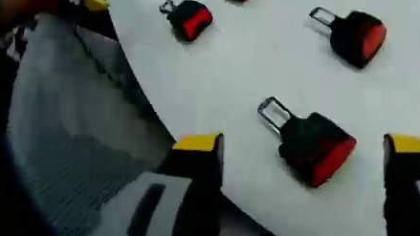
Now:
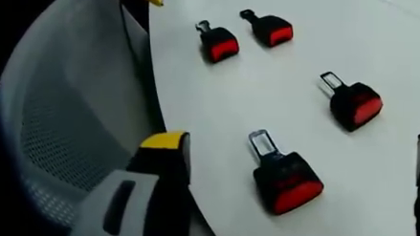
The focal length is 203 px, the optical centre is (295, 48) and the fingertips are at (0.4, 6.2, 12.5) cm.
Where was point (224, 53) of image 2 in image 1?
[198, 26]
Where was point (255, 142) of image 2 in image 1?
[268, 115]
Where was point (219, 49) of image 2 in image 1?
[191, 24]
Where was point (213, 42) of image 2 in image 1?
[183, 19]
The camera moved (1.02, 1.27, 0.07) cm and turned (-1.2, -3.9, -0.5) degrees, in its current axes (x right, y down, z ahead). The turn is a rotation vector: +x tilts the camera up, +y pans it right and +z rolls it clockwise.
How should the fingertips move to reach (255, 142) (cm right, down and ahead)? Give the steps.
Match in image 1: (268, 115)
Lens distortion: too large to triangulate
Depth ≈ 19.6 cm
Right of the camera ≈ -4.2 cm
Down from the camera ≈ 10.0 cm
From the fingertips = (right, down, depth) - fingertips = (-4.2, 10.0, 19.6) - (0.4, 6.2, 12.5) = (-4.6, 3.8, 7.1) cm
Between the fingers? no
